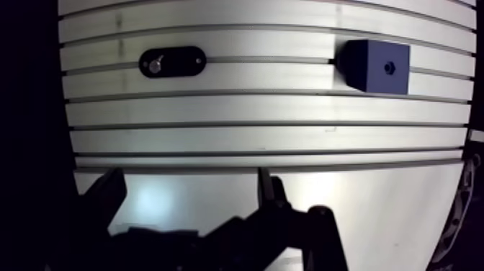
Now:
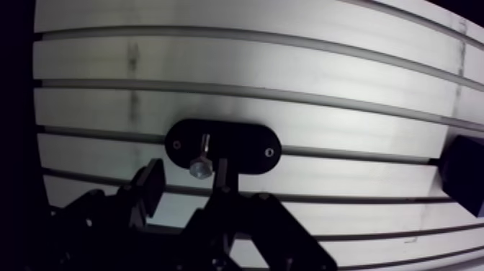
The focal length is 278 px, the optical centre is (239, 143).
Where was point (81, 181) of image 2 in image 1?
[91, 102]
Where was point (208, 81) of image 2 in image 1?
[161, 26]
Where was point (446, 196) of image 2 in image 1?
[356, 91]
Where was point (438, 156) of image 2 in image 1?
[332, 57]
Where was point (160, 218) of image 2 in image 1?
[140, 117]
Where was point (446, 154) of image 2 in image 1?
[340, 55]
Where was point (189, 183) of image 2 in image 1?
[156, 89]
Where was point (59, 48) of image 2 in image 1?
[74, 22]
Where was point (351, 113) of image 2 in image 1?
[250, 32]
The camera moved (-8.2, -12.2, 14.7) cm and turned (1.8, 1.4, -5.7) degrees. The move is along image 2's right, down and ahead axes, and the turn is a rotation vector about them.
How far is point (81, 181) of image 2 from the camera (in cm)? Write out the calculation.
Match in image 1: (91, 102)
Lens distortion: too large to triangulate
Depth: about 26.3 cm
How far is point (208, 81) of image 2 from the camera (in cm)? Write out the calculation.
Match in image 1: (161, 26)
Lens distortion: too large to triangulate
Depth: about 23.4 cm
